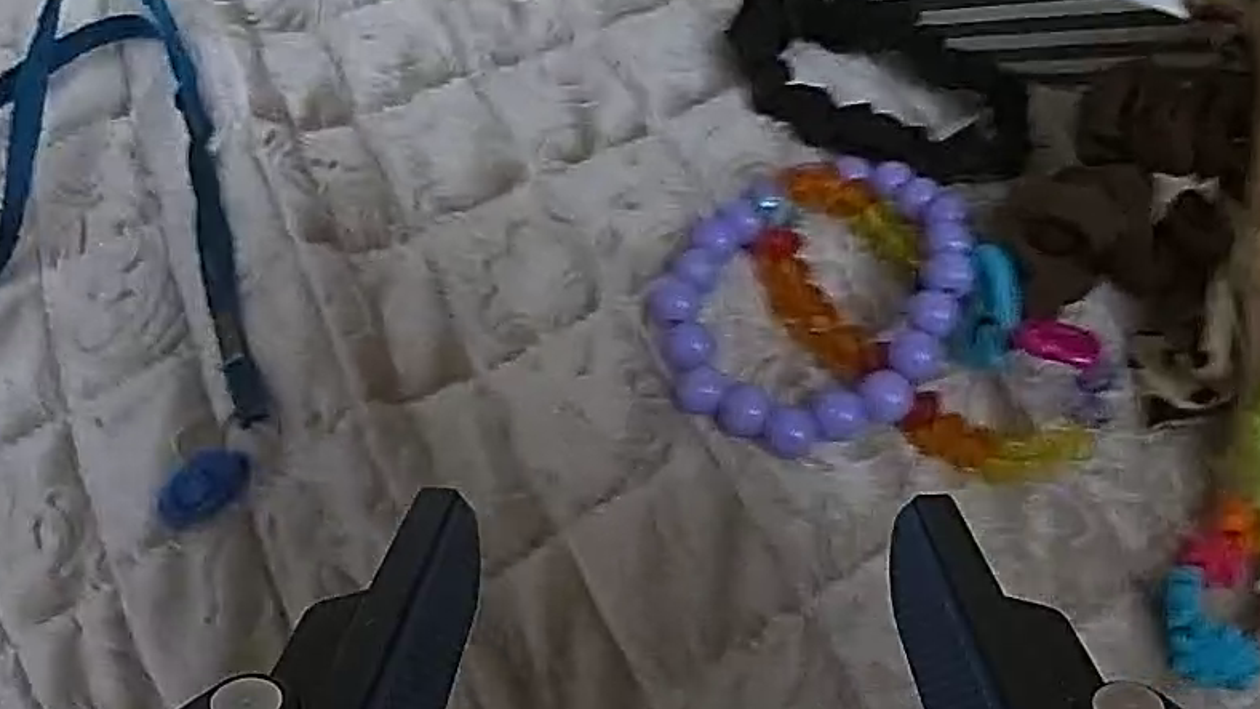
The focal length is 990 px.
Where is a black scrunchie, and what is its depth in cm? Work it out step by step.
Position in the image: (990, 151)
Edges: (729, 44), (1029, 121)
Span in pixels = sqrt((1029 - 729)^2 + (121 - 44)^2) = 310 px
Physical span: about 7.5 cm
Distance = focal length * physical span / span in pixels = 990 * 7.5 / 310 = 24.0 cm
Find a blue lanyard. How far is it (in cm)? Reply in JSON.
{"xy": [21, 92], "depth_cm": 16.6}
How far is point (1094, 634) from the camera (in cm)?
16.6
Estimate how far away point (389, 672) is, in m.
0.083
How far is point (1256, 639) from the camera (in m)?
0.161
